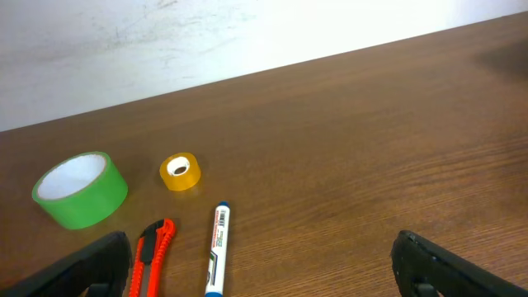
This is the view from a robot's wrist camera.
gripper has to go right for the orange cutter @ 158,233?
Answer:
No
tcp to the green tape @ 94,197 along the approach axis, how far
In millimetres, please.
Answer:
It's 181 millimetres.
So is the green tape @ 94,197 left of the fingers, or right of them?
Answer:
That's left.
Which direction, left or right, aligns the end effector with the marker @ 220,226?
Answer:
From what I can see, left.
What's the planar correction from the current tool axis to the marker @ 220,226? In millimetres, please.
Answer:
To line the gripper up with the marker @ 220,226 in its own frame, it should move 45 millimetres left and 120 millimetres down.
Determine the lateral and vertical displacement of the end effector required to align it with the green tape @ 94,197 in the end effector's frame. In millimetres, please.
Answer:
Move the gripper 197 millimetres left and 114 millimetres down.
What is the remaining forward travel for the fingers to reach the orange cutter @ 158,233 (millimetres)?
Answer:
Something like 144 millimetres.
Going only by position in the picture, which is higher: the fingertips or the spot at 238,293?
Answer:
In the picture, the fingertips appear higher than the spot at 238,293.
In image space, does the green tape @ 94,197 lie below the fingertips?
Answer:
No.
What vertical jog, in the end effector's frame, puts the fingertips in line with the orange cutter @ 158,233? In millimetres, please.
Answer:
You'd move 134 millimetres down.
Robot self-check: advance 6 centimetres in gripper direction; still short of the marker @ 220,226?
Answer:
Yes
